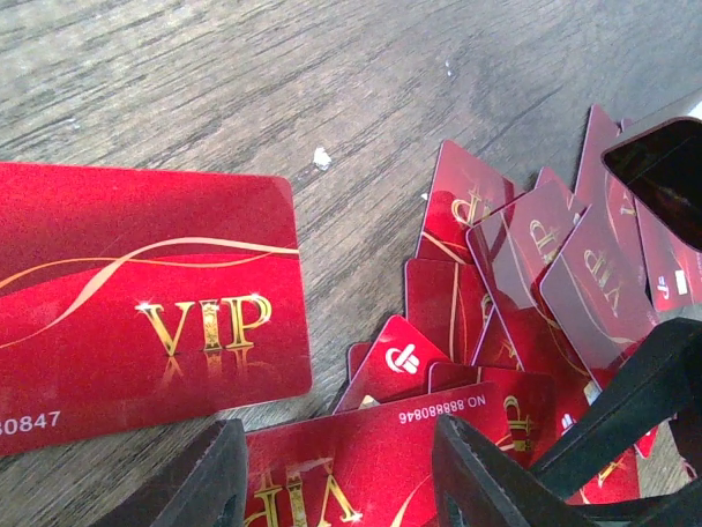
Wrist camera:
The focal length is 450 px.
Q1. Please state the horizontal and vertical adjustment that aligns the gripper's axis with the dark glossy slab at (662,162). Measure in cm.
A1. 8.2 cm to the right; 5.1 cm up

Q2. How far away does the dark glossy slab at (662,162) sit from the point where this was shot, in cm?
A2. 11.3 cm

